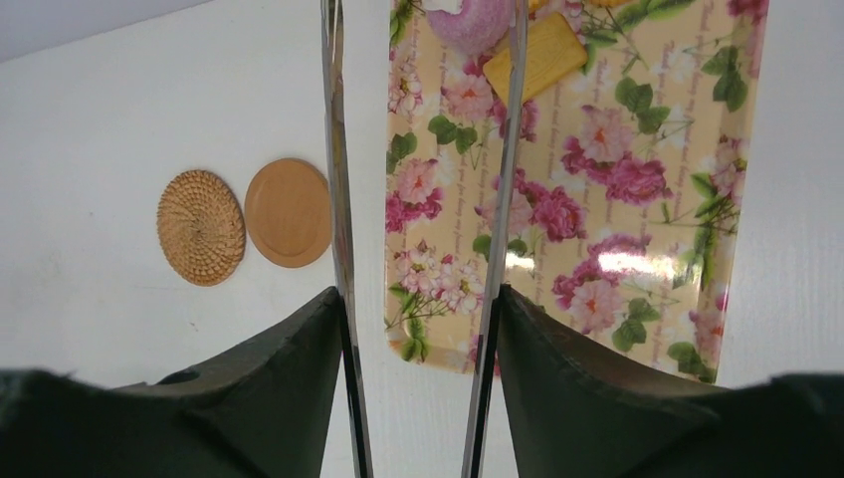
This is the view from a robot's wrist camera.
Question: Suppose the photo fades out column by column, beginning on the left. Is the smooth brown round coaster located at (288, 212) gone before the middle of the picture?
Answer: Yes.

Question: If a printed copy of the photo were rotated by 180 degrees once, where would the woven brown round coaster located at (201, 227) be, right or left?
Answer: Right.

Question: If I flick the floral rectangular tray located at (598, 199) sideways toward whichever left-or-right border of the image is farthest, does it go right or left?
Answer: Left.

